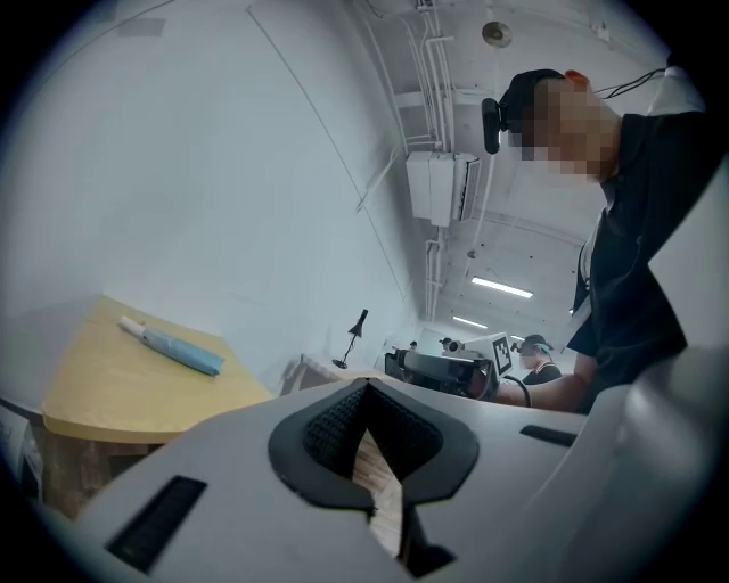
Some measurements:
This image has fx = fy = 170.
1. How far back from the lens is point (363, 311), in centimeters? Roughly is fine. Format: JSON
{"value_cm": 137}
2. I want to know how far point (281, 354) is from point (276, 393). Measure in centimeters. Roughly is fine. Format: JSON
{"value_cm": 35}
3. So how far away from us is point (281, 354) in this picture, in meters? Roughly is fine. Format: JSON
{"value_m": 1.11}
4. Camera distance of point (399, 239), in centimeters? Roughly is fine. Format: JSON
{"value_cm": 240}
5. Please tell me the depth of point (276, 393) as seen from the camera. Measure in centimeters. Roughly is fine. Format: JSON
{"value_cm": 113}
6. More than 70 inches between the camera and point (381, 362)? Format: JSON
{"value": true}
